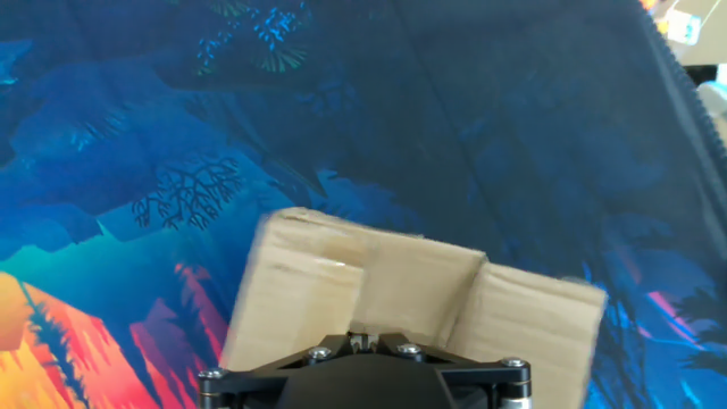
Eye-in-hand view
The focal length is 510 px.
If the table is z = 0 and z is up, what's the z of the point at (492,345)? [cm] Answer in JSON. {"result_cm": 17.6}
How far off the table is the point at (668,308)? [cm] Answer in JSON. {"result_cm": 0.0}
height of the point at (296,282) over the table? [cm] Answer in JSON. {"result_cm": 16.2}
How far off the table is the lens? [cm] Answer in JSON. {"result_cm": 38.8}
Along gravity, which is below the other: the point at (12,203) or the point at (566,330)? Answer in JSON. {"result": "point at (12,203)"}
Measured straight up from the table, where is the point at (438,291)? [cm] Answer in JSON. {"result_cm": 16.1}
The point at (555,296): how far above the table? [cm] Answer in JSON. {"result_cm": 18.2}
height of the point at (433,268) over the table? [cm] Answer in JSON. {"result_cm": 16.1}
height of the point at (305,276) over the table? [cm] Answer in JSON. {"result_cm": 16.2}
